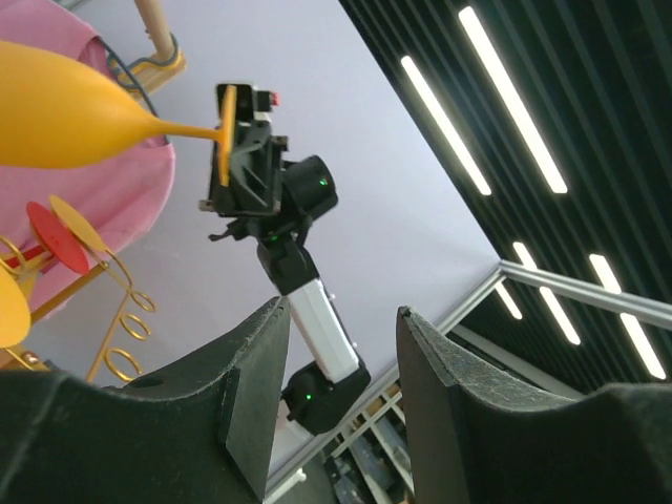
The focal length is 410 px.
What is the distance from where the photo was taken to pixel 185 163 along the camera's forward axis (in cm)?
82.4

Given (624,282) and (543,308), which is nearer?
(624,282)

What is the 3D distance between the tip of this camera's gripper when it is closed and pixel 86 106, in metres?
0.219

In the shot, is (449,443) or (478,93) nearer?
(449,443)

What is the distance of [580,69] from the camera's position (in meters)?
1.883

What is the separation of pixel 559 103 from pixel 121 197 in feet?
7.186

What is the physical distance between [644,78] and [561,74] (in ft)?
1.165

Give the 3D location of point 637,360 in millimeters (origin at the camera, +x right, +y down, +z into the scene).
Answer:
(2279, 808, 3123)

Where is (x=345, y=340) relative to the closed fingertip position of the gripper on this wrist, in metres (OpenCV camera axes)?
(0.006, 0.106, 0.454)

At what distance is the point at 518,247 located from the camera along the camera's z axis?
344.5 centimetres

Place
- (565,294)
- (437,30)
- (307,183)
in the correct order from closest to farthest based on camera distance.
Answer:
(307,183) < (565,294) < (437,30)

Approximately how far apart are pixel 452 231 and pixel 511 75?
5.358ft

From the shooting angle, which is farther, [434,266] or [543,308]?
[543,308]

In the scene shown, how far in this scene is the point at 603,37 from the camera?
5.525 feet

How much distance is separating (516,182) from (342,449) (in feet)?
11.828

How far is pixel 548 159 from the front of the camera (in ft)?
7.795

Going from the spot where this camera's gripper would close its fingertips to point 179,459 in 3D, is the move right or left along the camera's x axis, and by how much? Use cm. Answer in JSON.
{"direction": "left", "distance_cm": 2.3}

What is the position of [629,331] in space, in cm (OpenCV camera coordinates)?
(206.3, 54.2, 291.2)

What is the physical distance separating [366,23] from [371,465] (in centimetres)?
433.7

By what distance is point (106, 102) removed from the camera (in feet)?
0.858

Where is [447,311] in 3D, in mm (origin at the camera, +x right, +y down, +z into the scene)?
(272, 143, 1060)

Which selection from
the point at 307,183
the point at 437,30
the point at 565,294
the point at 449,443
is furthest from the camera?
the point at 437,30

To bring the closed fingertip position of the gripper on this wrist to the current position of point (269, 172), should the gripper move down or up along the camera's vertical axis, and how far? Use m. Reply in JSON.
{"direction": "up", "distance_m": 0.103}

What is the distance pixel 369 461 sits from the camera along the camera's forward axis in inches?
179.70

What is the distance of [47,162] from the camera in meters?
0.260

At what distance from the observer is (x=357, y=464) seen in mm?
4559

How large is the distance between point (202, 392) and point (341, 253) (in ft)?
2.919
